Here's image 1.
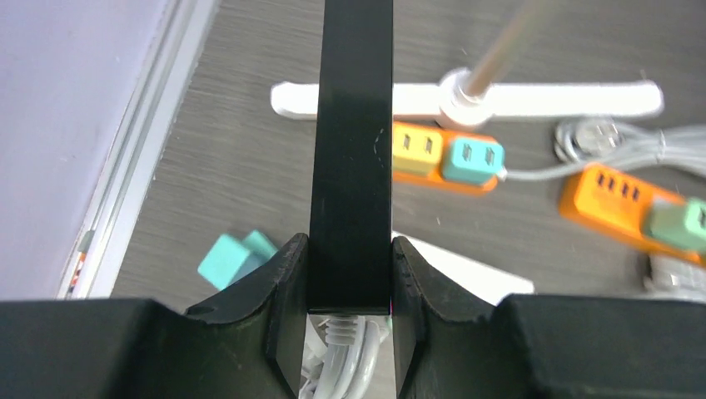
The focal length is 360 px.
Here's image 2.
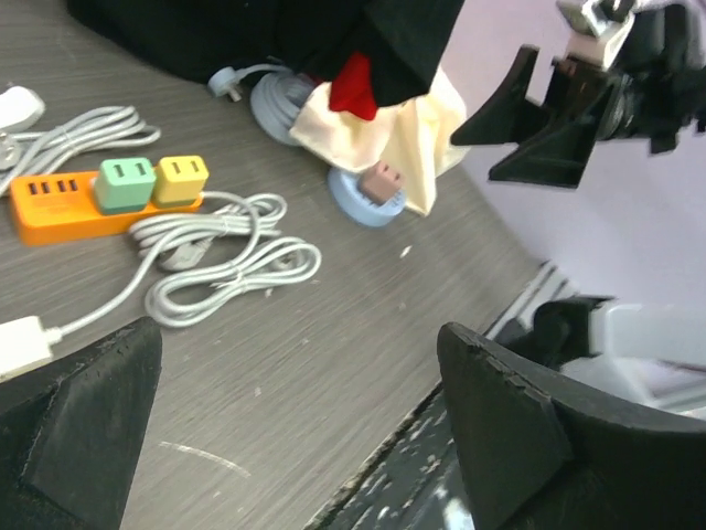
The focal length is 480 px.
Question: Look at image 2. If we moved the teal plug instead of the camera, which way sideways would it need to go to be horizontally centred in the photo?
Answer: right

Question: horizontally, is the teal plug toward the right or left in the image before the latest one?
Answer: right

